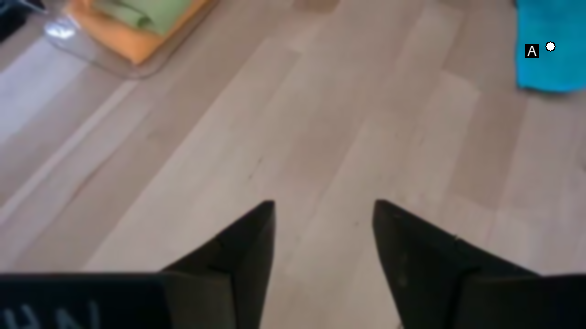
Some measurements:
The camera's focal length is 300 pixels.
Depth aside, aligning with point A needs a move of twenty-seven centimetres to the right and seven centimetres up.
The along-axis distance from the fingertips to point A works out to twenty-five centimetres.
